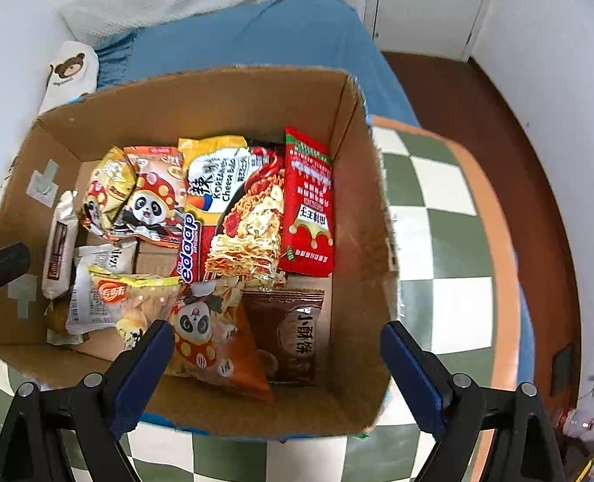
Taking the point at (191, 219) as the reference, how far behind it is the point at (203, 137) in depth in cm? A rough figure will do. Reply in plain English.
Estimated 4 centimetres.

